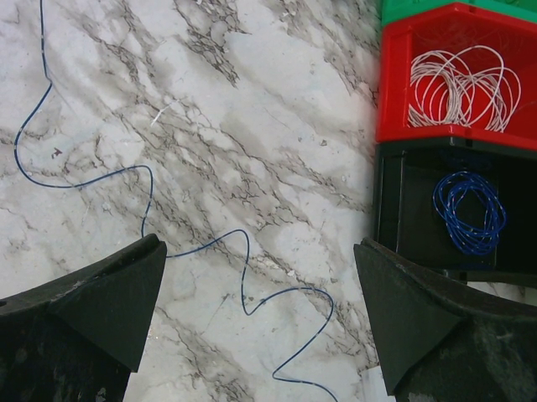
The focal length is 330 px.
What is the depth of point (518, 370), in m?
0.055
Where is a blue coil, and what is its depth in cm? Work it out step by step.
Pixel: (474, 240)
Edges: (452, 173), (493, 250)
Size in the image = √((493 - 452)² + (250 - 173)²) = 87 px
Actual size ≈ 9.6 cm
Depth = focal length × actual size / size in the image = 330 × 9.6 / 87 = 36.4 cm
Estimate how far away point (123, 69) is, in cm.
29.8
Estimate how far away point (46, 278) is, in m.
0.272
